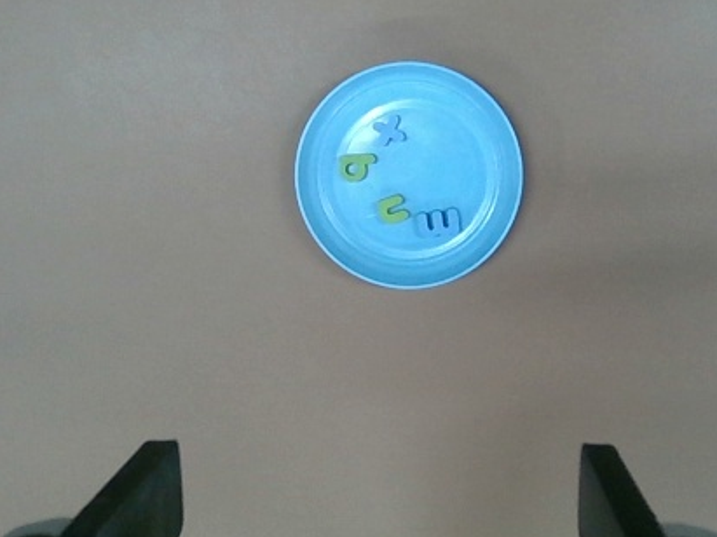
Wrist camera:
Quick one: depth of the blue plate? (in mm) 610 millimeters.
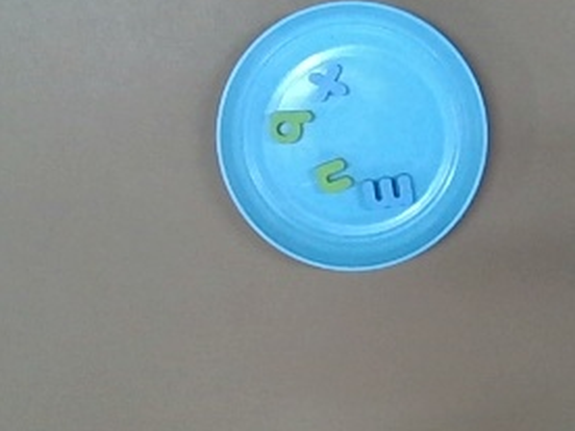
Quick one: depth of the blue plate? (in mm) 612 millimeters.
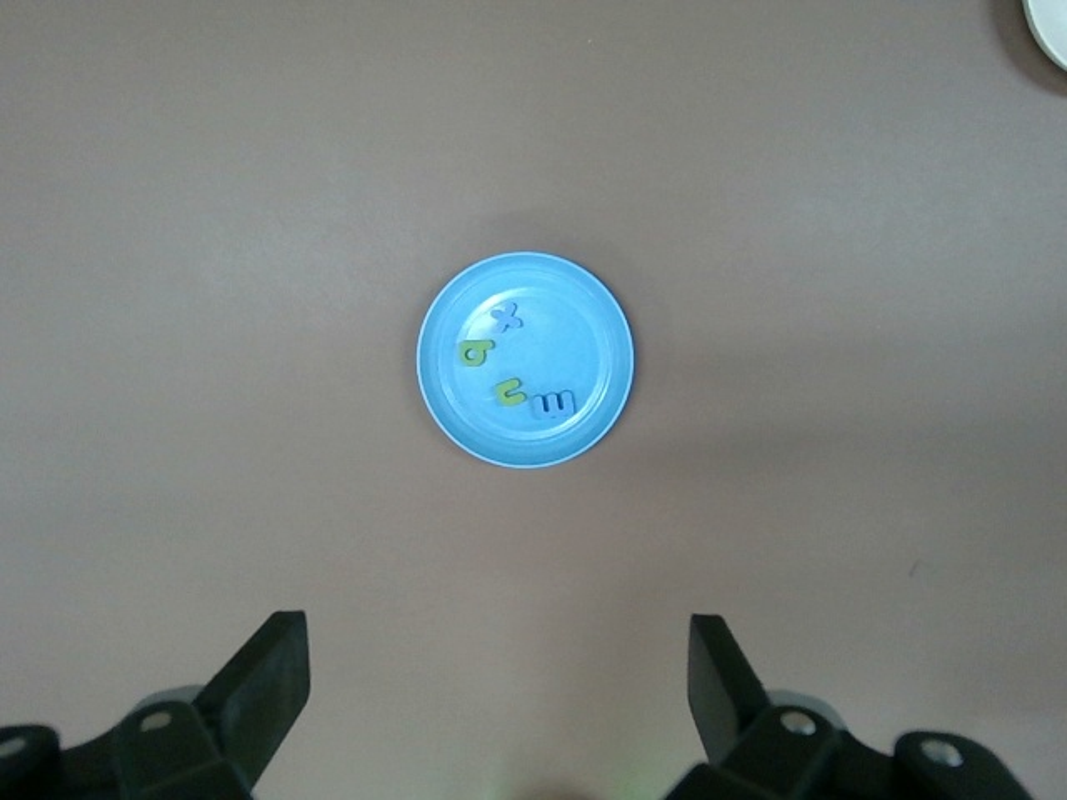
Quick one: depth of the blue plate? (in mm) 612 millimeters.
